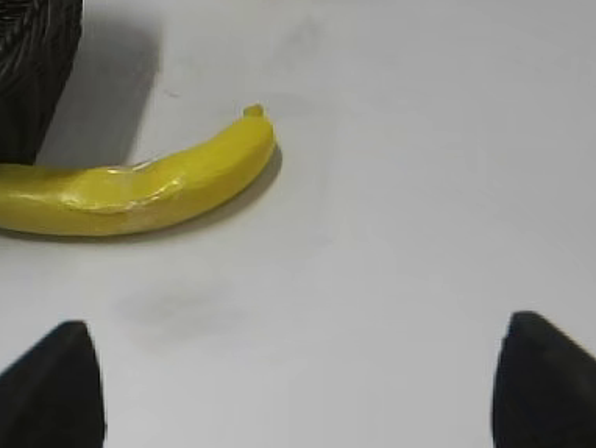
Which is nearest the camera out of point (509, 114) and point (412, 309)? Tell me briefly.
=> It looks like point (412, 309) is nearer.
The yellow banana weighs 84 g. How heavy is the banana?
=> The banana weighs 84 g.
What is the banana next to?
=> The banana is next to a dark woven object that looks like a basket.
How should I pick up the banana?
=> Grip it gently around the middle so it isn't squashed and doesn't slip.
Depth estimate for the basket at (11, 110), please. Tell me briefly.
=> It's 38.4cm away.
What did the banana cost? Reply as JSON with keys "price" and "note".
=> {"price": null, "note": "The price can't be told from the photo."}
